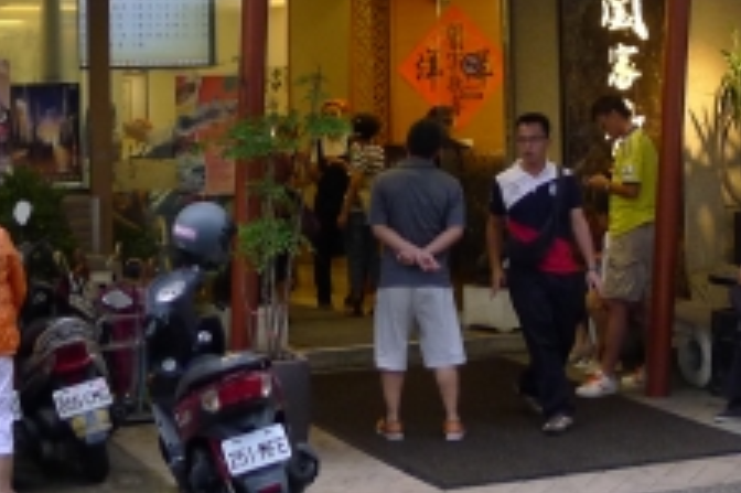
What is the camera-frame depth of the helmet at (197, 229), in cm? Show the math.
Edge pixels: (206, 200), (206, 268)
Actual span across the view ≈ 30.9 cm
Span in the image = 268 - 200 = 68 px
Focal length ≈ 1940 px
Depth = focal length * actual span / span in the image = 1940 * 30.9 / 68 = 881.6 cm
